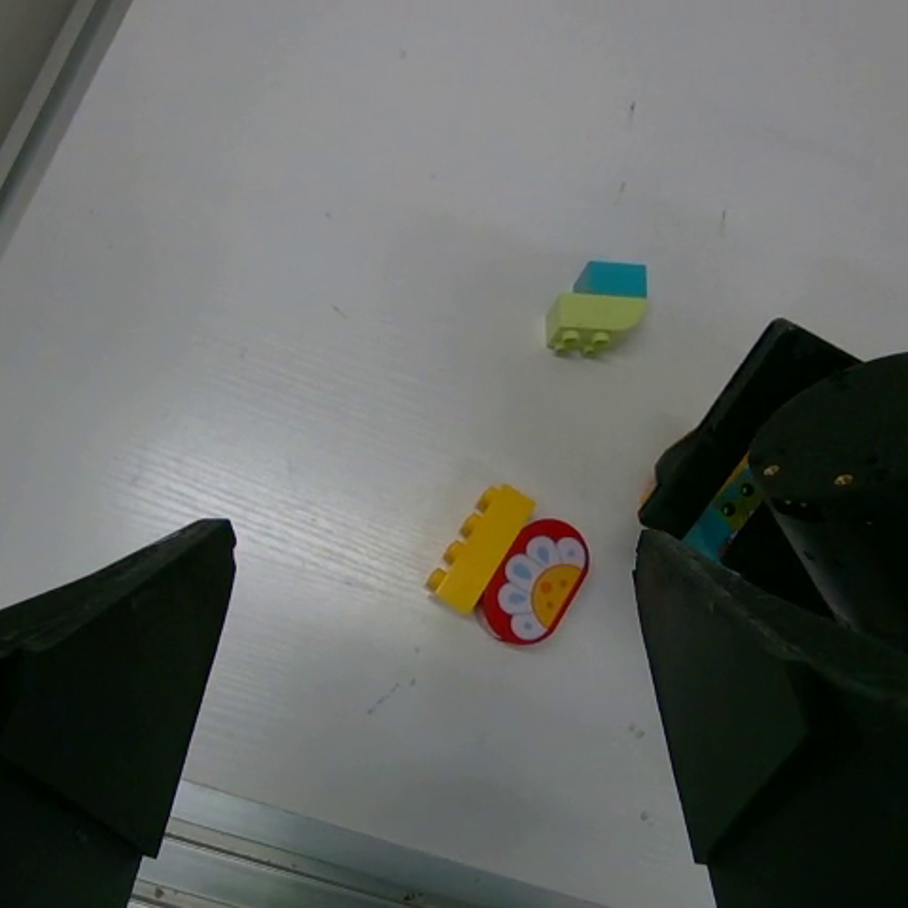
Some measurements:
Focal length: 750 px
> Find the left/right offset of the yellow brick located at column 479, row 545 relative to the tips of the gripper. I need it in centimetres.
1.4 cm right
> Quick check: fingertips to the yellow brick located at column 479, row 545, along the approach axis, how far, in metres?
0.111 m
